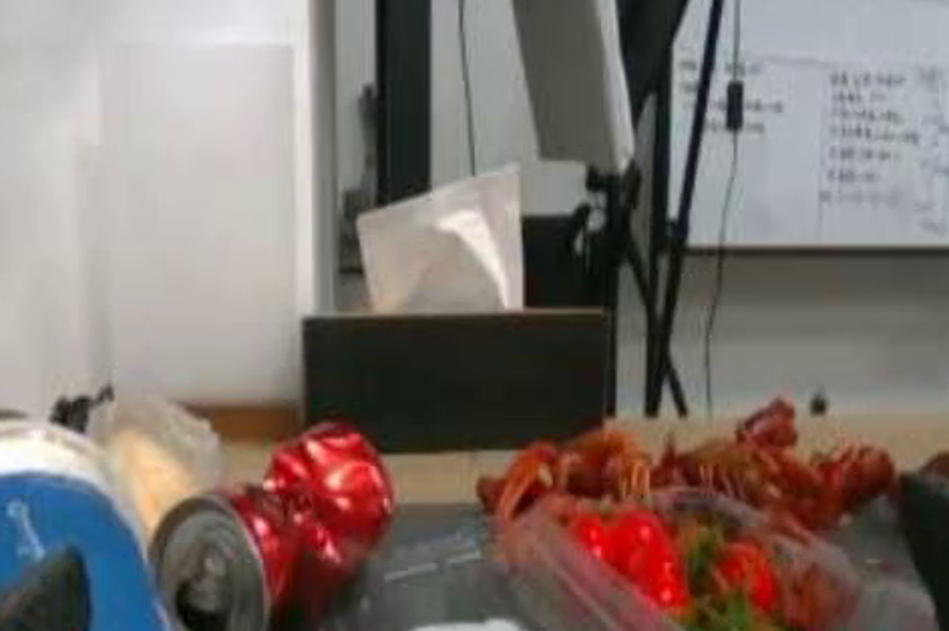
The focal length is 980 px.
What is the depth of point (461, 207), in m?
0.726
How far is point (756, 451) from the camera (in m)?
0.557
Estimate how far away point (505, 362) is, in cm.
72.4
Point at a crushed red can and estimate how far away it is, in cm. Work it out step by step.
Pixel: (250, 553)
Opposite edges: (242, 486), (316, 611)
Apparent size = √((316 − 242)² + (611 − 486)²) = 145 px
Physical size ≈ 5.9 cm
Depth = focal length × physical size ÷ apparent size = 980 × 5.9 ÷ 145 = 39.9 cm
